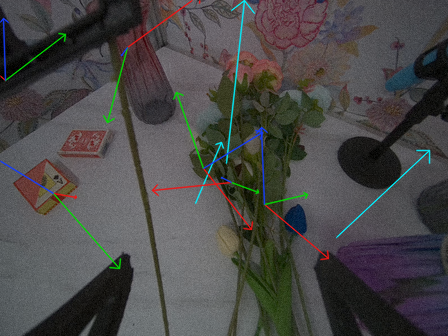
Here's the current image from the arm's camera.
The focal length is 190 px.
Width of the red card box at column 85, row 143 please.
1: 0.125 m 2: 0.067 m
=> 2
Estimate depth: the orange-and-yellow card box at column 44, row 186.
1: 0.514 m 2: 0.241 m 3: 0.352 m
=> 3
